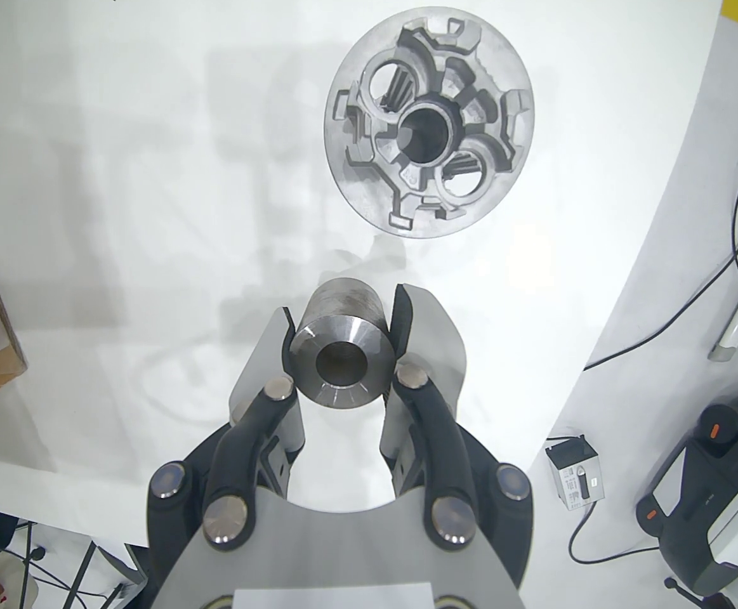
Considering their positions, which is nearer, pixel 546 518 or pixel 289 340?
pixel 289 340

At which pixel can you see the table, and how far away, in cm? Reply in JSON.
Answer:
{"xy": [115, 151], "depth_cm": 12.7}

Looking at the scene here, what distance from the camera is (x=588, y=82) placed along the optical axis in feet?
0.401

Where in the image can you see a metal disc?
(428,130)

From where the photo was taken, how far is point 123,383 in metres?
0.179

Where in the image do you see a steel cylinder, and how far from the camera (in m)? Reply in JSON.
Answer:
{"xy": [344, 342], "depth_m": 0.101}

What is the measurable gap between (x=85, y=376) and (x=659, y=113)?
0.336 meters

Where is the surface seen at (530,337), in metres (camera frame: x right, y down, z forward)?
(0.090, 0.019, 0.173)

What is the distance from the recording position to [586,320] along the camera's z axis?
0.556 ft

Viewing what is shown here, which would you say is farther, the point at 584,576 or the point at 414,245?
the point at 584,576

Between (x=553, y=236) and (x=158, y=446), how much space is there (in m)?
0.271

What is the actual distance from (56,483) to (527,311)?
0.357m

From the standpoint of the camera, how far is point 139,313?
161mm

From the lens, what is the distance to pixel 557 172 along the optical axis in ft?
0.452

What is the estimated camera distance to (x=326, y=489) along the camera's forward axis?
222 millimetres

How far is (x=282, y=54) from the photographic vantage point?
4.54 inches

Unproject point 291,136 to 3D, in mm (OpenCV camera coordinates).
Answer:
(-34, -72, 128)

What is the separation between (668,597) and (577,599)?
591mm

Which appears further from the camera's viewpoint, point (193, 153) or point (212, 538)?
point (193, 153)

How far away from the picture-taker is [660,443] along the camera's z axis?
3.087ft
